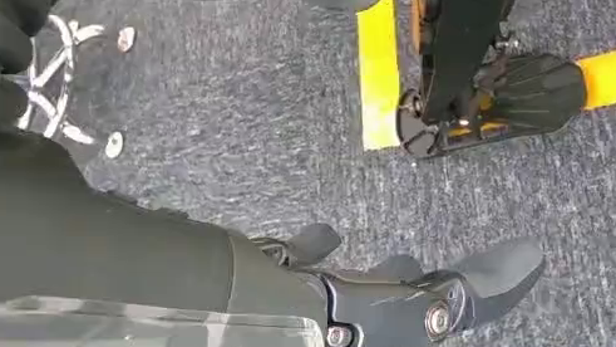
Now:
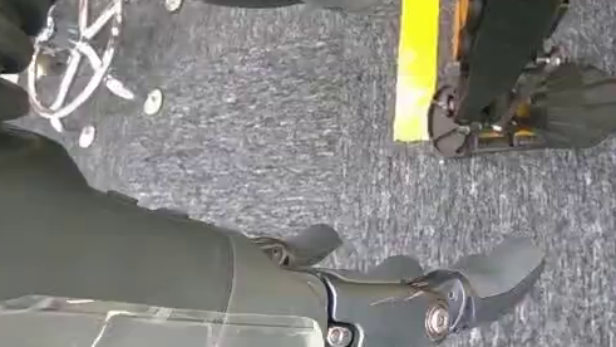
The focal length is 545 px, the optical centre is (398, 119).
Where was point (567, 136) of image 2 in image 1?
[532, 123]
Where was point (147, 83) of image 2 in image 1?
[106, 126]
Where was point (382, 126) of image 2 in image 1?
[350, 138]
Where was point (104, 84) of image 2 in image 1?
[61, 131]
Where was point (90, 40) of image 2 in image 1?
[42, 89]
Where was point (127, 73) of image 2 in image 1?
[84, 118]
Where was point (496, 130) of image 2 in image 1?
[463, 125]
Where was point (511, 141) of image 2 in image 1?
[479, 135]
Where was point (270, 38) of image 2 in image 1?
[229, 66]
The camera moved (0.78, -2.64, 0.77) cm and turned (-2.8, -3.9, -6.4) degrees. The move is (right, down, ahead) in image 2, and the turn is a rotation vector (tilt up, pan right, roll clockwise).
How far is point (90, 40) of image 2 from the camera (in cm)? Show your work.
Match in image 1: (42, 89)
Lens distortion: small
Without the rotation = (42, 89) rotated by (2.8, 3.9, 6.4) degrees = (98, 28)
Parallax in y = 28 - 40 = -12 px
Pixels from centre = 28 - 119 = -91 px
Depth = (focal length × move down - pixels from centre × move ahead) / parallax = (545 × (-2.64) - (-91) × 0.77) / (-12) = (-1438.8 - (-70.07)) / (-12) = -1368.73 / (-12) = 114.1 cm
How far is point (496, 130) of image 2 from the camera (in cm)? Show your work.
Match in image 1: (463, 125)
Lens distortion: small
Without the rotation = (463, 125) rotated by (2.8, 3.9, 6.4) degrees = (501, 108)
Parallax in y = 108 - 130 = -22 px
Pixels from centre = 108 - 119 = -11 px
Depth = (focal length × move down - pixels from centre × move ahead) / parallax = (545 × (-2.64) - (-11) × 0.77) / (-22) = (-1438.8 - (-8.47)) / (-22) = -1430.33 / (-22) = 65.0 cm
